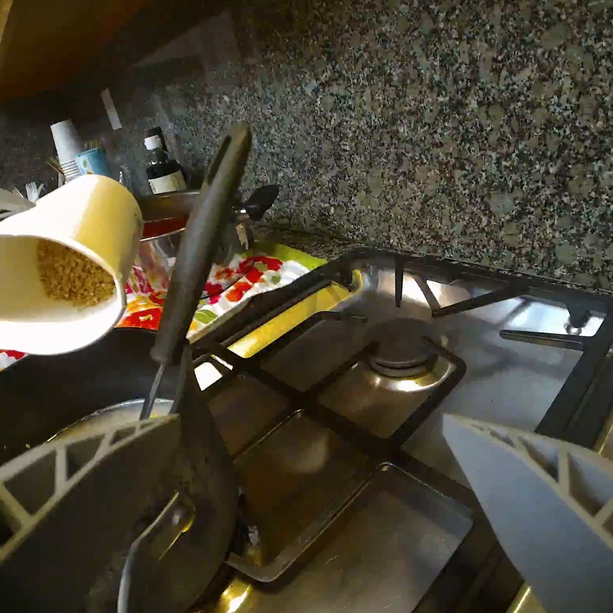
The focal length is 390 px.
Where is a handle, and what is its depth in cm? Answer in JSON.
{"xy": [195, 258], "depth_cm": 18.3}
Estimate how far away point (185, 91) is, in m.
0.717
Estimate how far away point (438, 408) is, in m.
0.260
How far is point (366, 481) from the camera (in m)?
0.219
